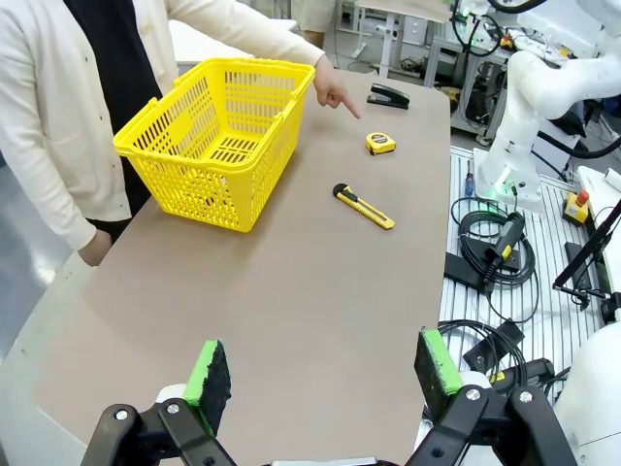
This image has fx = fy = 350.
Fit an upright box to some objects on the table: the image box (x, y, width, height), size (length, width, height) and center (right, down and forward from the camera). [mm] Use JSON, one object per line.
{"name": "yellow utility knife", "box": [333, 183, 62, 47], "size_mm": [136, 28, 15], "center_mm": [100, -47, 666]}

